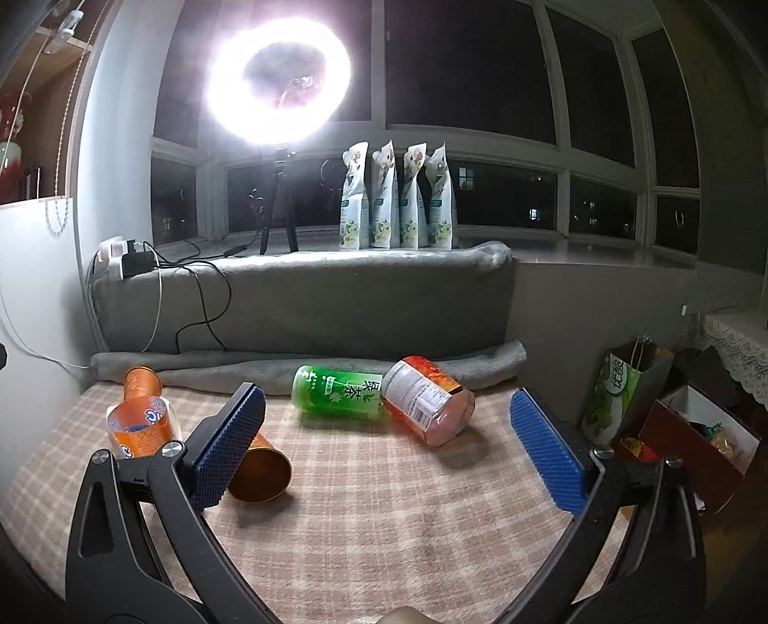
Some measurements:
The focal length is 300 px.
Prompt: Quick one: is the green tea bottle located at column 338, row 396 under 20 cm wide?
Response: Yes

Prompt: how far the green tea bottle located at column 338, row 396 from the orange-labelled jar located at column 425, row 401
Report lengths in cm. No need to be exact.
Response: 11 cm

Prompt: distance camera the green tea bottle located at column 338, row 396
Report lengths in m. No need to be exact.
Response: 0.36 m

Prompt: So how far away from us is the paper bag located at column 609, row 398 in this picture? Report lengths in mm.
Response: 495 mm

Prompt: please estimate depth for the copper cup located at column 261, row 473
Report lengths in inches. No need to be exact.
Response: 10 in

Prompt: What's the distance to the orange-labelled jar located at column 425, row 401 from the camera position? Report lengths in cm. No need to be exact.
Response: 31 cm

